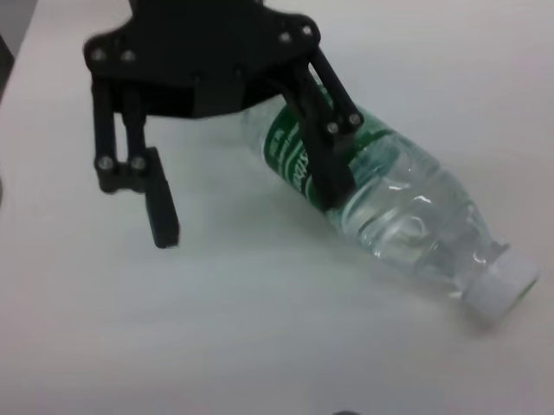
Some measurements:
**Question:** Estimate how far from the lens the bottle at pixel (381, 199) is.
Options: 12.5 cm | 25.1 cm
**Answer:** 25.1 cm

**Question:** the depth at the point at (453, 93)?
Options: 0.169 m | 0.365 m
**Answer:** 0.365 m

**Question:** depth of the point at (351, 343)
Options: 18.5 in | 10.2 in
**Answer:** 10.2 in

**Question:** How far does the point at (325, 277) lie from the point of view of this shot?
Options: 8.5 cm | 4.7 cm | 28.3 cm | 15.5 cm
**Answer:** 28.3 cm

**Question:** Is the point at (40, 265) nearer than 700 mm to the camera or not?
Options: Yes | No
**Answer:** Yes

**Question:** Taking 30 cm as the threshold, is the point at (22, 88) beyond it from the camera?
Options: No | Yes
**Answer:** Yes

